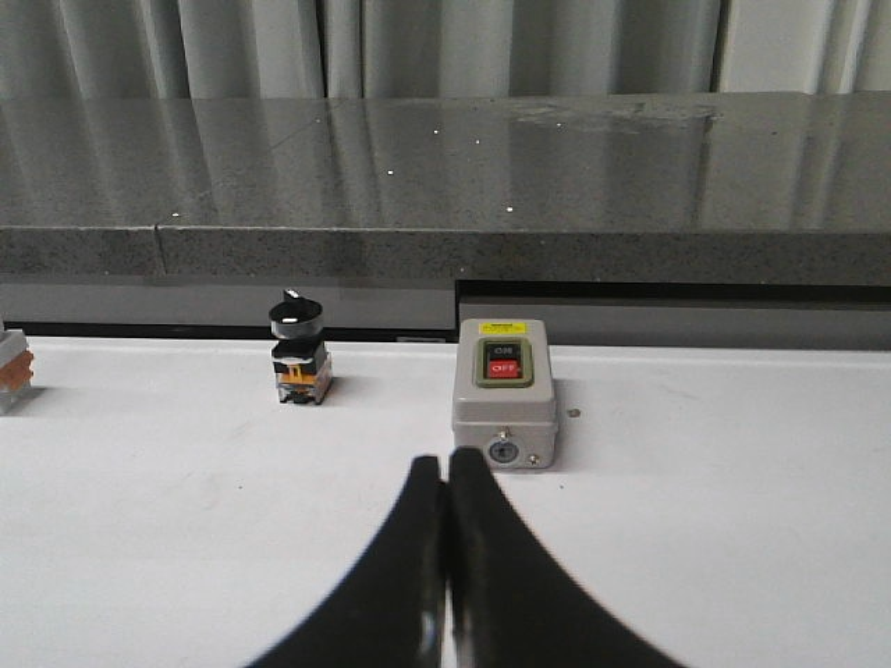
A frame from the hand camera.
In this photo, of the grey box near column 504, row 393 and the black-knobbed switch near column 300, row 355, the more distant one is the black-knobbed switch.
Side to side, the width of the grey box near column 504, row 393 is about 5.6 centimetres.
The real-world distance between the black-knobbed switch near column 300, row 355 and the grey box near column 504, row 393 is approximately 14.4 centimetres.
